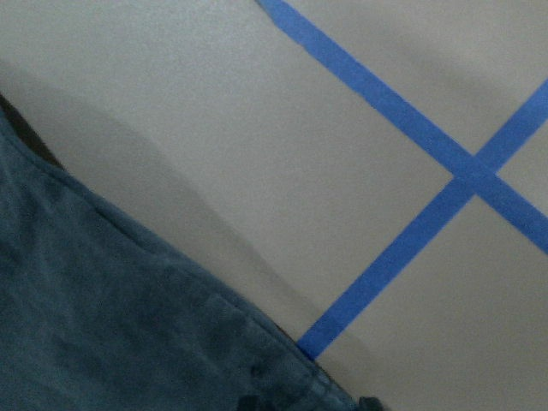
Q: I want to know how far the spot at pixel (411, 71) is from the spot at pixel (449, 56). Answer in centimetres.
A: 1.5 centimetres
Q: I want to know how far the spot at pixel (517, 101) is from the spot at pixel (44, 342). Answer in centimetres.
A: 22.7 centimetres
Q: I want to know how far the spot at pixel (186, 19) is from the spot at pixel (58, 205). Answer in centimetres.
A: 10.3 centimetres
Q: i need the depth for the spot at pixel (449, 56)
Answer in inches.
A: 6.2 inches
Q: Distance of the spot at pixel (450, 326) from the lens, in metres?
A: 0.153 metres
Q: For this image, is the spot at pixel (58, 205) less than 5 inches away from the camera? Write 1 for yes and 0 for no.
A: 0
